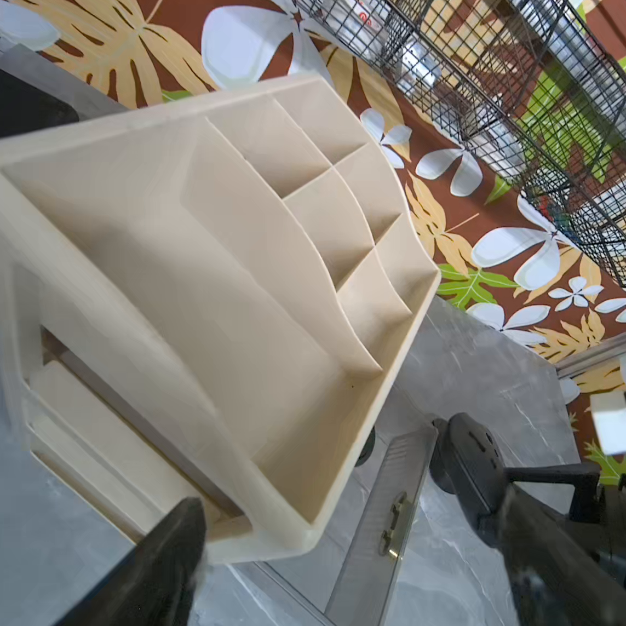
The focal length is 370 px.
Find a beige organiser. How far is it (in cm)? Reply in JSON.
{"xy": [210, 275], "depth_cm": 19.4}
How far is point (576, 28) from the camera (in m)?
0.40
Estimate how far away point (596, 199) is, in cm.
57.4
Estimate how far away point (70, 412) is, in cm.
18.0
